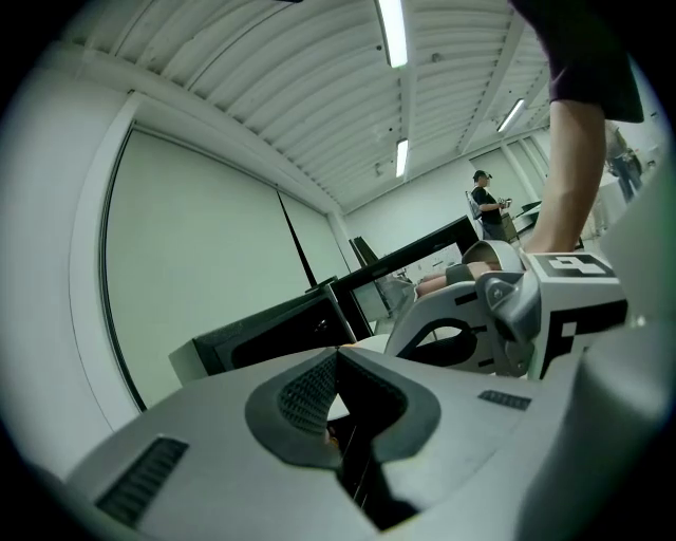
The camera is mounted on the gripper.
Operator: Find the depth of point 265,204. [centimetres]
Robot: 170 centimetres.
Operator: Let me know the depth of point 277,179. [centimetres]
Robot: 197 centimetres.
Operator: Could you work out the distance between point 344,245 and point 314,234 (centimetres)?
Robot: 122 centimetres.
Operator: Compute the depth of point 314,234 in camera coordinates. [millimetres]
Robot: 2678 millimetres.
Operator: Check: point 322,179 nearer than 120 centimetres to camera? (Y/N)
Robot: N.
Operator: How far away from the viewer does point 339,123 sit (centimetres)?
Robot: 176 centimetres.
